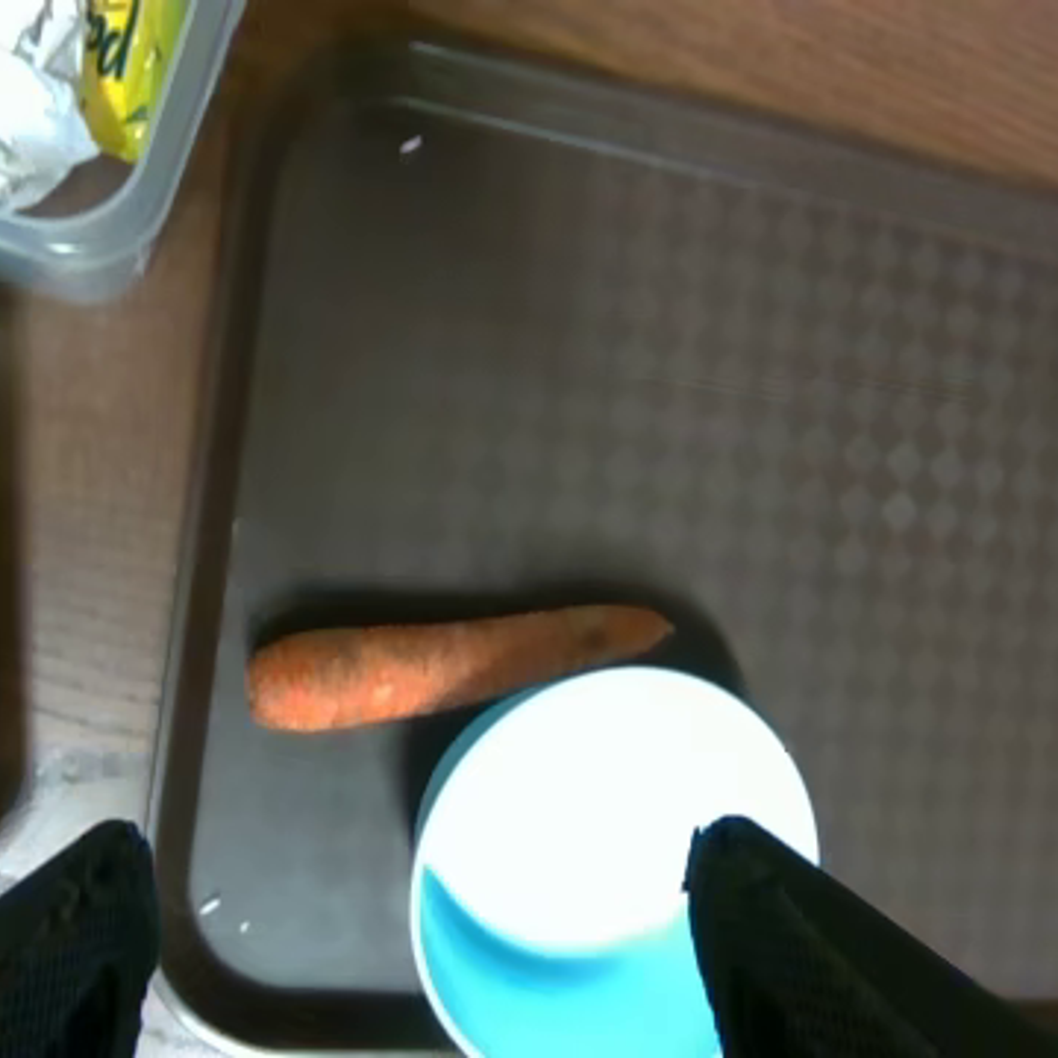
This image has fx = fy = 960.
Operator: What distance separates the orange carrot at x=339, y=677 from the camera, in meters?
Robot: 0.261
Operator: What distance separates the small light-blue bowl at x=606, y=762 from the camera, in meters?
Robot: 0.308
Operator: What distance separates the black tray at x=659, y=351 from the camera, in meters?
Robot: 0.312
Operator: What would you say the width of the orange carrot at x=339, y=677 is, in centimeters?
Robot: 2.3
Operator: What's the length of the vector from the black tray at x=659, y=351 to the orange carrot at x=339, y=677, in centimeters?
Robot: 14.9
